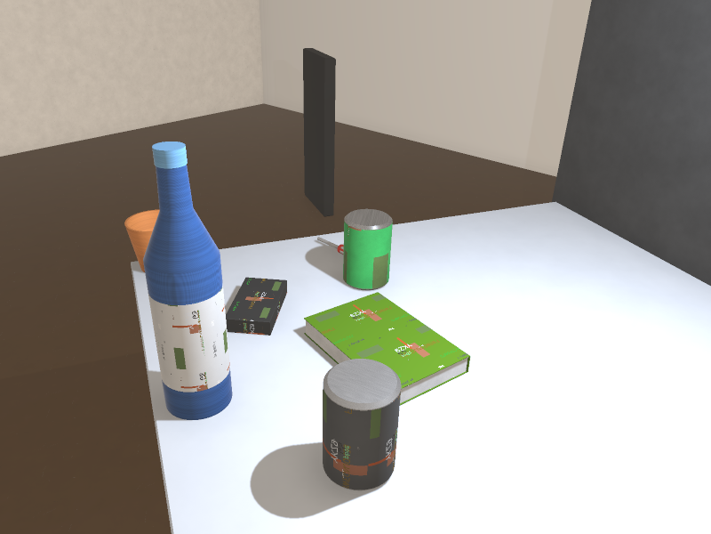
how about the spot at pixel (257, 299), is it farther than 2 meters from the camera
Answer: No.
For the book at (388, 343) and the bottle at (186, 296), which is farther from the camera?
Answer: The book.
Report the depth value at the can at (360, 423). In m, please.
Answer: 0.534 meters.
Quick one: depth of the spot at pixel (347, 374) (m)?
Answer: 0.564 meters.
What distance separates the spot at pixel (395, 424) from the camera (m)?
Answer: 0.562 meters.
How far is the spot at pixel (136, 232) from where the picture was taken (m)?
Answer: 0.902 meters.
